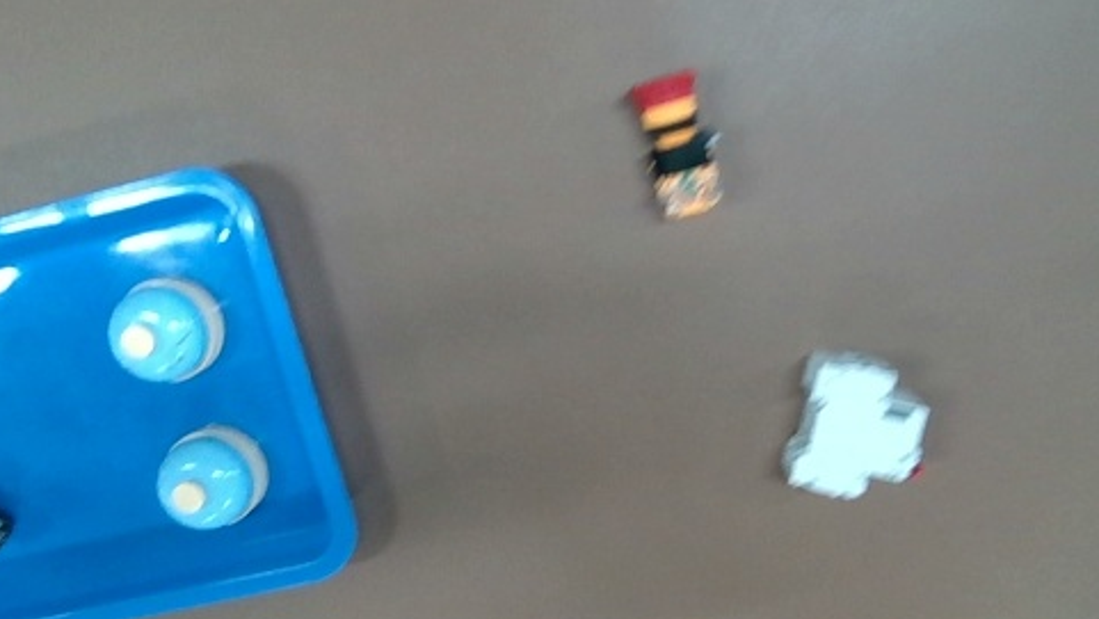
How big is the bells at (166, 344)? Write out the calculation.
Real size: about 6.2 cm
Edges: (166, 279), (166, 382)
Size in pixels = 382 - 279 = 103 px
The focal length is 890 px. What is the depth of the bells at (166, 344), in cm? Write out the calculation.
Distance from the camera = focal length * real size / size in pixels = 890 * 6.2 / 103 = 53.6 cm
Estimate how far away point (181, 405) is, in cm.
56.6
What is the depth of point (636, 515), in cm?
56.7
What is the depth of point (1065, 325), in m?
0.53
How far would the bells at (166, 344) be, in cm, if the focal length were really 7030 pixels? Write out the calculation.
Distance from the camera = focal length * real size / size in pixels = 7030 * 6.2 / 103 = 423.2 cm
